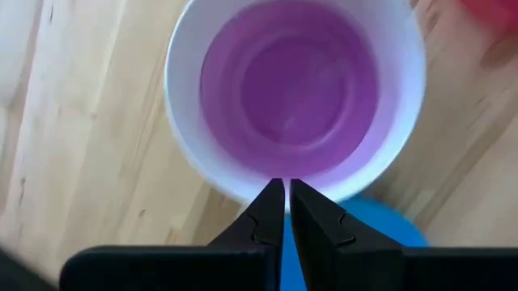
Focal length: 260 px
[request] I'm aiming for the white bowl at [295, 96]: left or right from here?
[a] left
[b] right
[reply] b
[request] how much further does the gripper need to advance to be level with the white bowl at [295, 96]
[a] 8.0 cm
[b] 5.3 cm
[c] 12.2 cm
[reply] c
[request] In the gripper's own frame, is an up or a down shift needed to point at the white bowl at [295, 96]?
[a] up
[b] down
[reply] a
